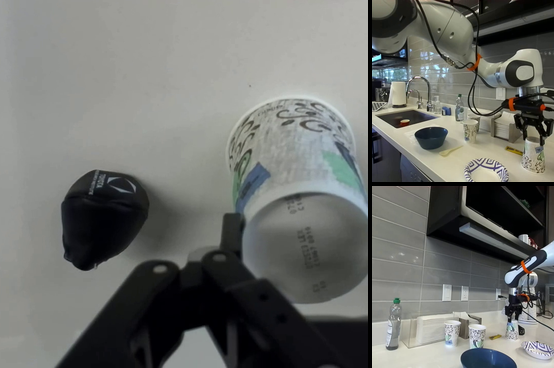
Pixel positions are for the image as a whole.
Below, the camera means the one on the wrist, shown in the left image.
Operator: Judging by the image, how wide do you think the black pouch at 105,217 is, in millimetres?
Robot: 51 mm
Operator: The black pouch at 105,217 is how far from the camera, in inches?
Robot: 9.1 in
